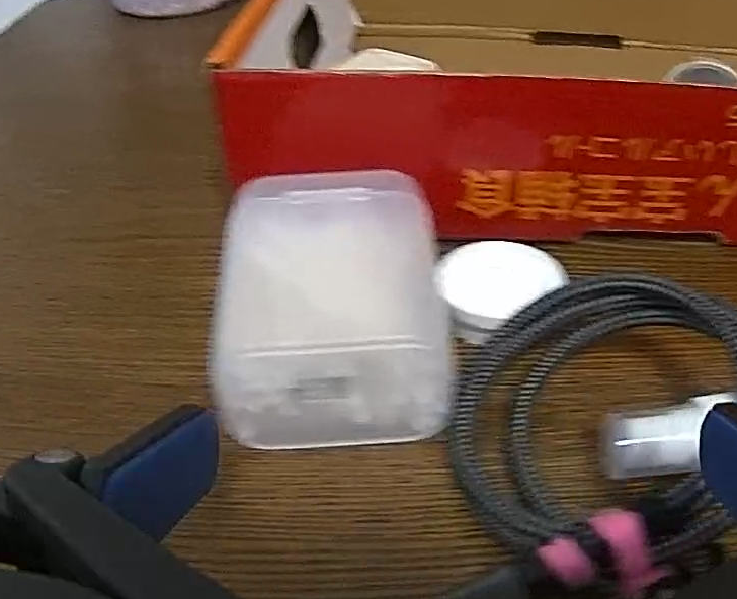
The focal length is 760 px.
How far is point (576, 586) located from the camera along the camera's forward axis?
160 mm

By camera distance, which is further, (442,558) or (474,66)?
(474,66)

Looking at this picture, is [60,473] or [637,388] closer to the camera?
[60,473]

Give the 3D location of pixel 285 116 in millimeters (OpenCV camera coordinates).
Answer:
(-30, -64, 260)

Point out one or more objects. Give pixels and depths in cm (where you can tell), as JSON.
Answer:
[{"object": "clear plastic box", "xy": [328, 318]}, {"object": "coiled braided cable", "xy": [617, 358]}, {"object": "white lid", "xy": [500, 277], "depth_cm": 24.7}]

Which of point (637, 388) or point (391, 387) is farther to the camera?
point (637, 388)

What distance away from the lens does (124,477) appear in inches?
4.25

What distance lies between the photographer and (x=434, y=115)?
0.833 feet

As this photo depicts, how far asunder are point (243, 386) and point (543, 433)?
0.09m

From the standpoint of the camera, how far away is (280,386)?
7.96 inches

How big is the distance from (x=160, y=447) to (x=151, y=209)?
21.9 cm

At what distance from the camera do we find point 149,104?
405 mm

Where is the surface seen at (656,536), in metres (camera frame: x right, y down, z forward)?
(0.065, 0.056, 0.160)

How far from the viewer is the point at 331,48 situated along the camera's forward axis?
1.324 ft

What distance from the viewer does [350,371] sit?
0.20m

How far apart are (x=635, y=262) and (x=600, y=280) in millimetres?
68

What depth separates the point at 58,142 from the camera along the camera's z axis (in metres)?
0.38

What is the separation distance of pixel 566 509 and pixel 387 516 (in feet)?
0.16
